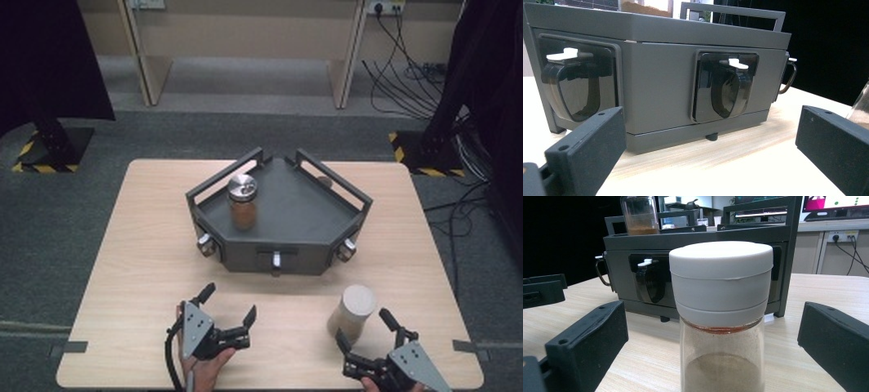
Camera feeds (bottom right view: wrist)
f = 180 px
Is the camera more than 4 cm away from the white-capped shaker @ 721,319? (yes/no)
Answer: yes
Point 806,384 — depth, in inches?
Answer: roughly 7.3 in
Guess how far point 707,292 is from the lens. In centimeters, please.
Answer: roughly 8.9 cm
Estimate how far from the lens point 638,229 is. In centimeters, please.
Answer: roughly 31.5 cm
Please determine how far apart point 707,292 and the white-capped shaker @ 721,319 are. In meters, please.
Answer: roughly 0.016 m
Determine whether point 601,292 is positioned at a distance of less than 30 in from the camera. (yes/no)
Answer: yes
